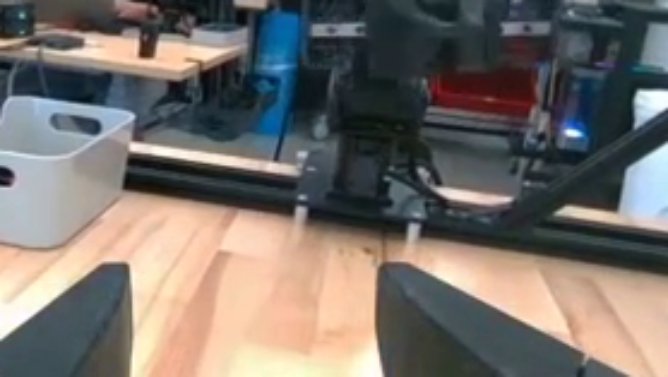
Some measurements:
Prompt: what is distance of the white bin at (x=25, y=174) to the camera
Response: It's roughly 57.7 cm from the lens.

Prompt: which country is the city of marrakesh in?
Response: morocco

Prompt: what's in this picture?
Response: it's a wrist-camera view of a wooden tabletop in a workshop, with dark gripper fingers in front, a pale bin on the left and black robot hardware at the back.

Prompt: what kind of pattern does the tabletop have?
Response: it has a wood grain pattern with planks in lighter and darker tones.

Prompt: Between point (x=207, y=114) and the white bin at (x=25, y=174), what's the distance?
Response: Best guess: 215.2 cm.

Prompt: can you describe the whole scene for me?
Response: two dark gripper fingers reach in over a light wooden table, with a pale plastic bin off to the left. a black robot mount sits at the far edge of the table along a dark rail. behind it is a cluttered workshop with another desk, shelves, something red and a tall blue object.

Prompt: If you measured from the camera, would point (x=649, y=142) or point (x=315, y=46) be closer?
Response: That would be point (x=315, y=46).

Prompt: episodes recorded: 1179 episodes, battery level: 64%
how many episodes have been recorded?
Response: 1179 episodes have been recorded.

